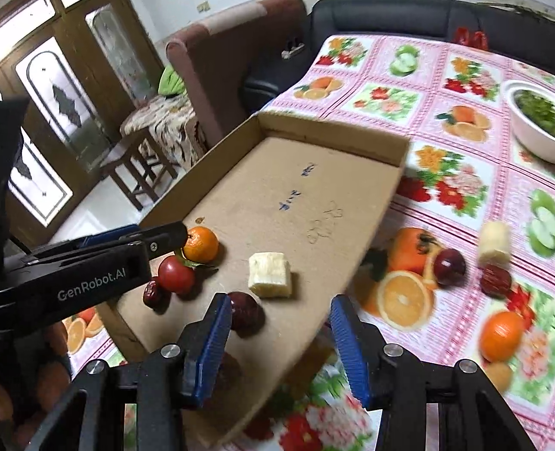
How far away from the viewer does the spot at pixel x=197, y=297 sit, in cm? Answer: About 22.2 cm.
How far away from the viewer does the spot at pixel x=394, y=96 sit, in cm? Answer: About 33.9 cm.
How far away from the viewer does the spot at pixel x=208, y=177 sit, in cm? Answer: About 30.8 cm.
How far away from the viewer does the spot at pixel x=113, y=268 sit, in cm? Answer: About 9.1 cm.
